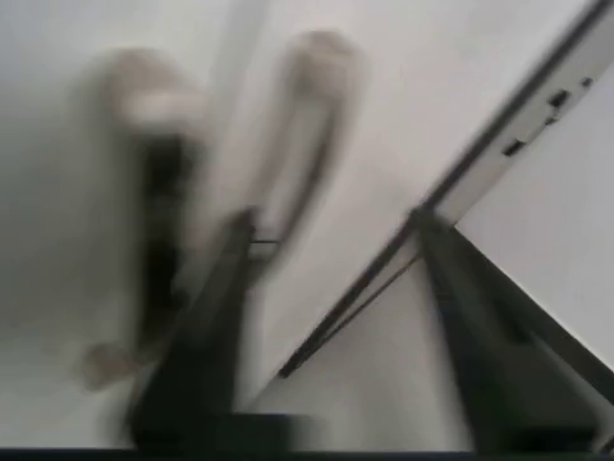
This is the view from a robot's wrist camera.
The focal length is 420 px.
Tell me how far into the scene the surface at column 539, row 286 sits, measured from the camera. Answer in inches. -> Close to 46.4 inches.
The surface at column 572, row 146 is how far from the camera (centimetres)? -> I'd say 102.6 centimetres.
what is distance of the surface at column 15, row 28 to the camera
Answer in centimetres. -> 8.0 centimetres or so.
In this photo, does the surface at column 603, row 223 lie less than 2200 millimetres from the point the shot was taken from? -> yes
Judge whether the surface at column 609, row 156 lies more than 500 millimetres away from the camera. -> yes
